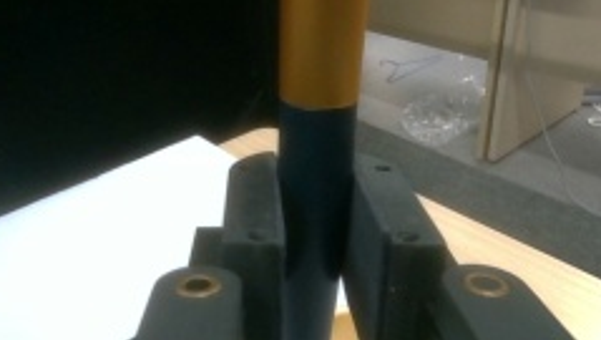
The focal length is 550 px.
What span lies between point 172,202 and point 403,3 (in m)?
1.497

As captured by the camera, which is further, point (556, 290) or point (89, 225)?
point (89, 225)

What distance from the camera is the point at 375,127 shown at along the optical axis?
2053mm

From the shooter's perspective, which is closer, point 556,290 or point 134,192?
point 556,290

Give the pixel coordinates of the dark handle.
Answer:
[313, 225]

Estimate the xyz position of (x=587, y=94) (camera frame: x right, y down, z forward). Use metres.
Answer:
(1.099, -0.292, 2.187)

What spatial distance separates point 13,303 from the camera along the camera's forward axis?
0.379m

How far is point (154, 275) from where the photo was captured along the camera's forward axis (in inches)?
15.82

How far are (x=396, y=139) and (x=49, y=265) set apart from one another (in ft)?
5.417

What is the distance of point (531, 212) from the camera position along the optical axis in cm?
157.0

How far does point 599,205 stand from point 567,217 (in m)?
0.118

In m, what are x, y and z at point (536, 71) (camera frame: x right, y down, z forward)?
(0.646, -0.271, 1.550)

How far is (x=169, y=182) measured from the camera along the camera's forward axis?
511mm

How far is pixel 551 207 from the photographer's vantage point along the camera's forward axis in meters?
1.587

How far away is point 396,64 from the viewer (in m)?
2.548

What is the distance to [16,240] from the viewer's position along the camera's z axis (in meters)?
0.440

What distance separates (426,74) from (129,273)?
2.183m
